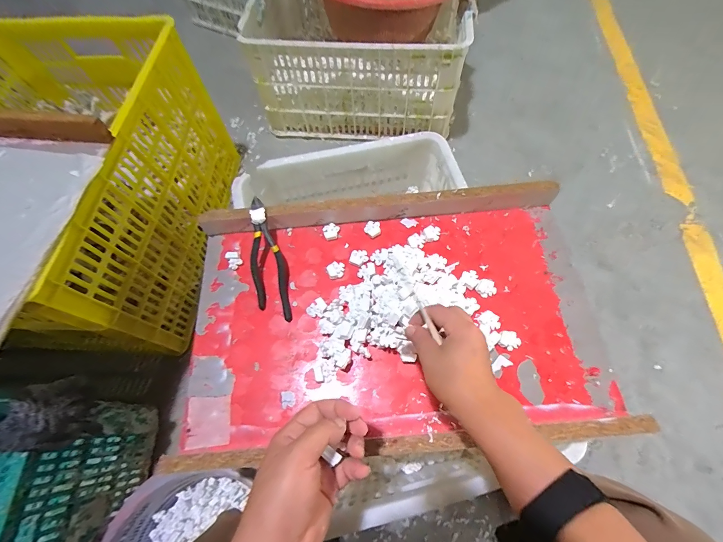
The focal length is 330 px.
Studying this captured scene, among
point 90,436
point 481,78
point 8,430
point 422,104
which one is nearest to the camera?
point 8,430

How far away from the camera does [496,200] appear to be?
1.835 feet

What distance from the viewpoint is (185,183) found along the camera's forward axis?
0.773 m

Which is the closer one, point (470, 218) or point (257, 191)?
point (470, 218)

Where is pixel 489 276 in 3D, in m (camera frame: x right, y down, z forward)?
(0.203, 0.009, 0.520)

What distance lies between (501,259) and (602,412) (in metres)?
0.247

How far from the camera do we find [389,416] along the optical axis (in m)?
0.444

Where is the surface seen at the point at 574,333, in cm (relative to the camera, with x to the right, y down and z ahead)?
(31.1, 9.2, 47.9)

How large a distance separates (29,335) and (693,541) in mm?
1068

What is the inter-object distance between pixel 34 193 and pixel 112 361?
0.387 metres

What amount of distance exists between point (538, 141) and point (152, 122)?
1.054 m

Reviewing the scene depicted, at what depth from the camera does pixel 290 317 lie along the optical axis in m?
0.509

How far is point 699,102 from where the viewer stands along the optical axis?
3.646 feet

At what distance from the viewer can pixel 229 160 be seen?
0.970m

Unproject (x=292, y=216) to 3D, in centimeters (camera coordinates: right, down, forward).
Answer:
(-11.8, -9.3, 56.2)

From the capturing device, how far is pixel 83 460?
54.6 centimetres

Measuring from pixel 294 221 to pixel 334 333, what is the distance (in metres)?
0.214

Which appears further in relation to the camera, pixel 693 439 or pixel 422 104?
pixel 422 104

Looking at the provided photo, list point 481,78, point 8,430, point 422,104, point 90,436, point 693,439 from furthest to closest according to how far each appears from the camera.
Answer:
point 481,78 → point 422,104 → point 693,439 → point 90,436 → point 8,430

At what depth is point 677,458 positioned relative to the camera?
0.665m

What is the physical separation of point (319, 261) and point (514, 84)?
1.091m

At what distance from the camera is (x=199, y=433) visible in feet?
1.456

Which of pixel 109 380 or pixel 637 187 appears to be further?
pixel 637 187
